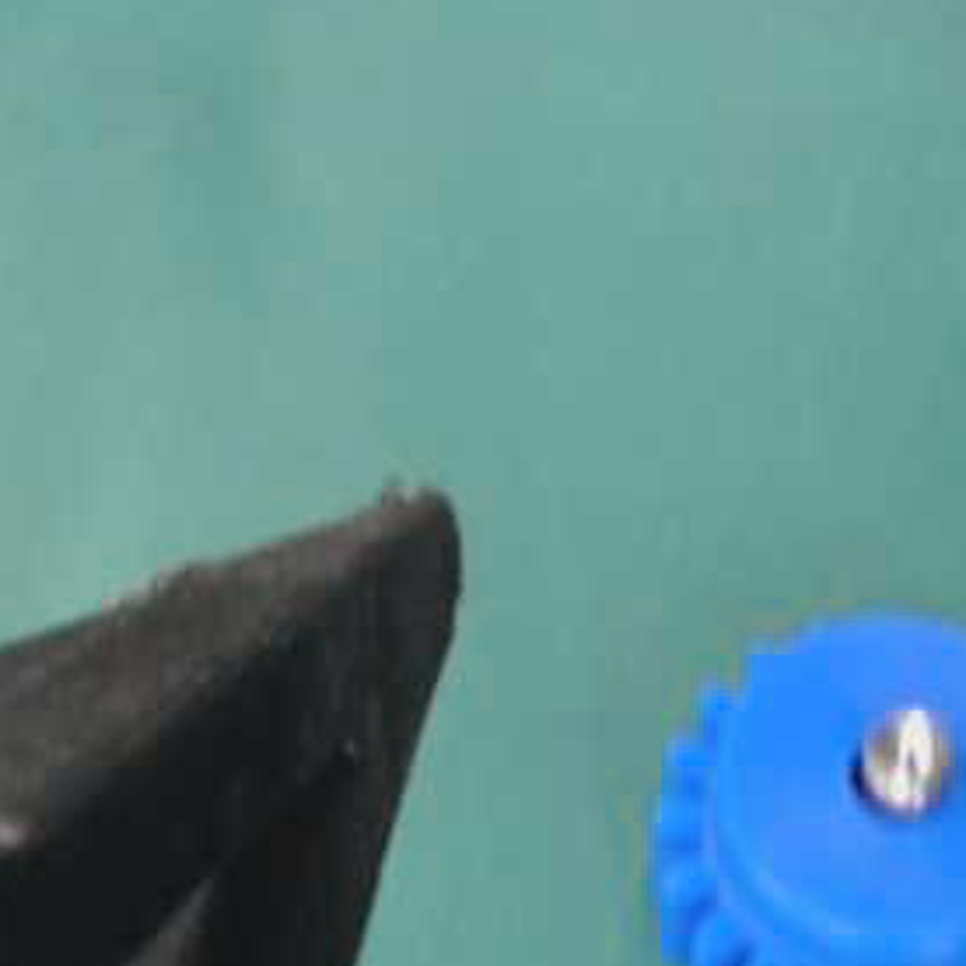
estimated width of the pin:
1.2 cm
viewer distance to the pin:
30.0 cm
